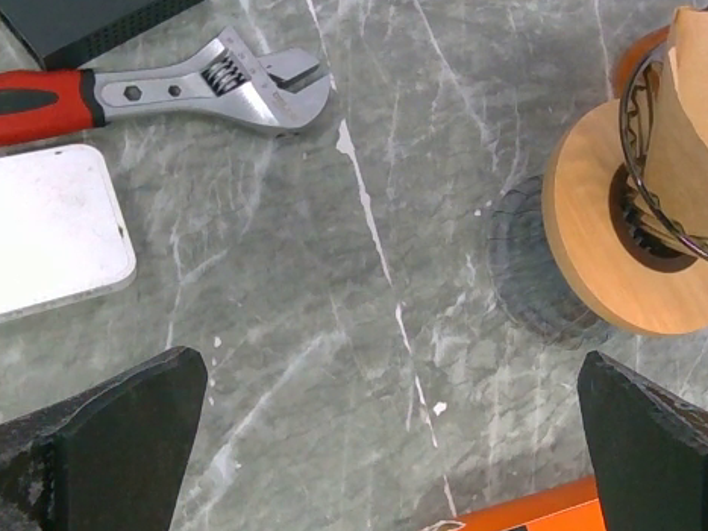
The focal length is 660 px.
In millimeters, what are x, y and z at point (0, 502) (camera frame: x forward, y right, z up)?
(80, -41, -28)

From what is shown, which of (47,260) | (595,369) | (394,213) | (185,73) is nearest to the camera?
(595,369)

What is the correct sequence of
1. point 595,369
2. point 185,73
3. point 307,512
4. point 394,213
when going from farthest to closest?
point 394,213, point 185,73, point 307,512, point 595,369

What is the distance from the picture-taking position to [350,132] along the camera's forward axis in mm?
392

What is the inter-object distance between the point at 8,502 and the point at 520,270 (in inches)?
13.34

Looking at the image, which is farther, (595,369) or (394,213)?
(394,213)

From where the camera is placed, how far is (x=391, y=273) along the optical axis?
14.95 inches

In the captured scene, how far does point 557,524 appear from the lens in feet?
1.035

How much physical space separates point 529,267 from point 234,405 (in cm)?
18.8

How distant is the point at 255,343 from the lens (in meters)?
0.350

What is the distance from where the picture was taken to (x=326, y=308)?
1.196 feet

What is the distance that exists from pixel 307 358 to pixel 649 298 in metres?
0.178

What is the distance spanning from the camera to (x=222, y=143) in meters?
0.368

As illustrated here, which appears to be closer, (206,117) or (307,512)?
(307,512)

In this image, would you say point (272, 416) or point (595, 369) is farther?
point (272, 416)

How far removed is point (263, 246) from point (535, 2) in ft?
0.869

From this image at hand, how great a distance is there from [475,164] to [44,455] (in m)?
0.353

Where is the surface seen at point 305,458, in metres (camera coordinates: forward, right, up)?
(0.344, -0.025, -0.101)

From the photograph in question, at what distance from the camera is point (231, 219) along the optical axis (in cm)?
36.0

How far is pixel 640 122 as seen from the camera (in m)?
0.246

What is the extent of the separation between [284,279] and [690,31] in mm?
227

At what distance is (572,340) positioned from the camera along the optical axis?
0.400m

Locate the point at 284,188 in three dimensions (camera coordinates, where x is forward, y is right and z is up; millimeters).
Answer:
(372, -38, 43)
